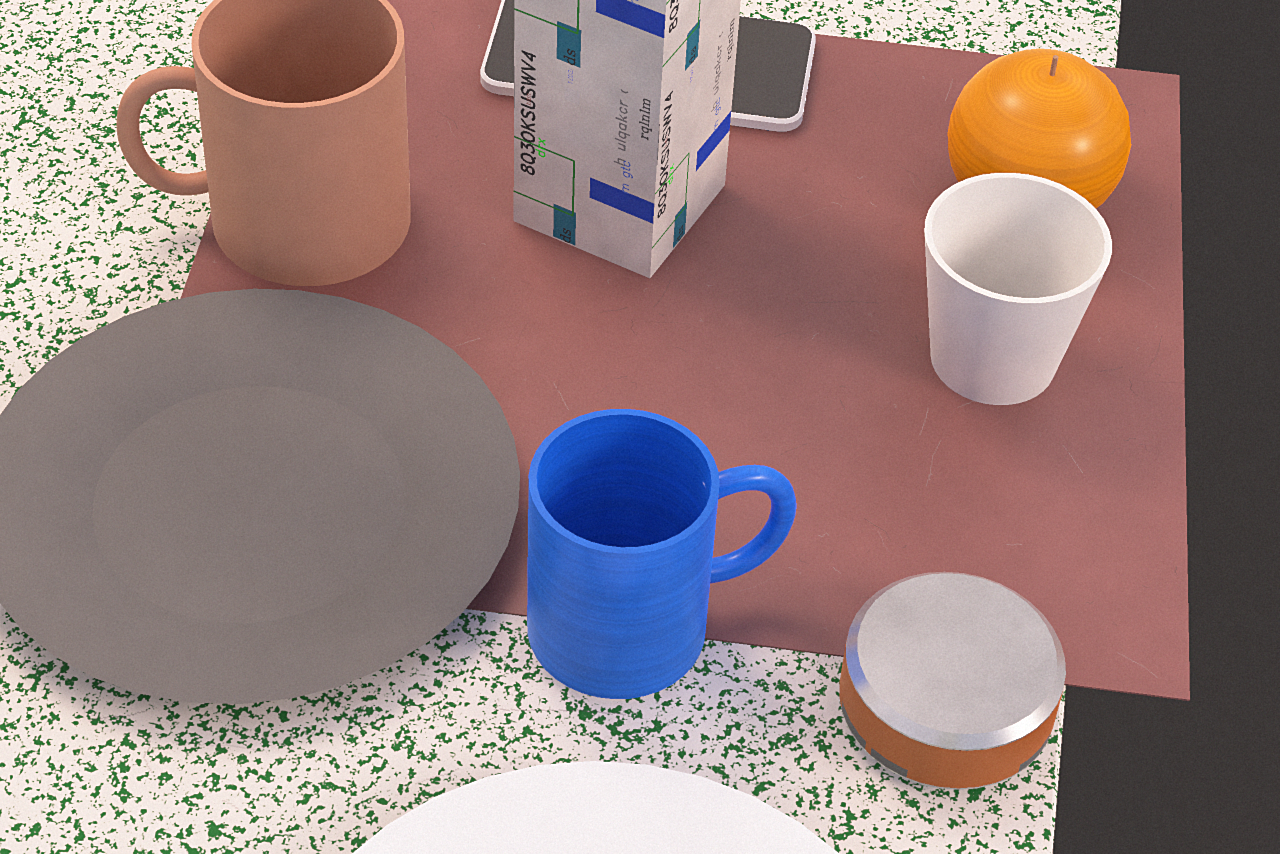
depth of the plate at x=250, y=496	106.8 centimeters
depth of the spot at x=604, y=441	100.0 centimeters
depth of the mug at x=632, y=593	96.1 centimeters
